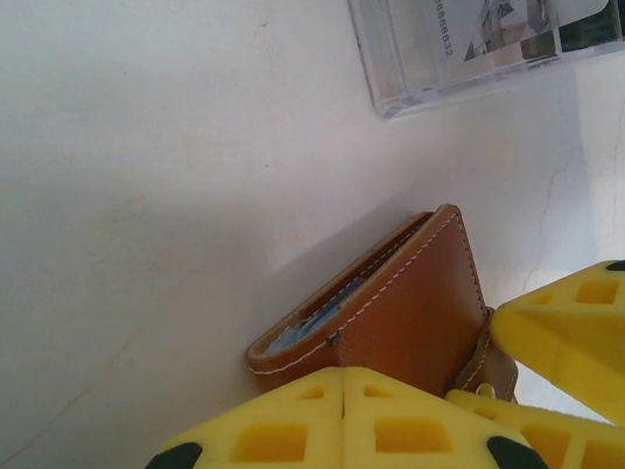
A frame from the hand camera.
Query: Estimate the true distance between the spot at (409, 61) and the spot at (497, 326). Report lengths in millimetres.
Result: 86 mm
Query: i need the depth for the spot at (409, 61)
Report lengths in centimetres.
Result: 13.9 cm
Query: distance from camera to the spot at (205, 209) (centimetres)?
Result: 9.4 cm
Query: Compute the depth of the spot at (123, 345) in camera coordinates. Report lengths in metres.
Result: 0.083 m
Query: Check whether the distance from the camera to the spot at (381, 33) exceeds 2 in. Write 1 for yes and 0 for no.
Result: 1
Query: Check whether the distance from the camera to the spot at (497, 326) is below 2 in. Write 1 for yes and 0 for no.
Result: 0
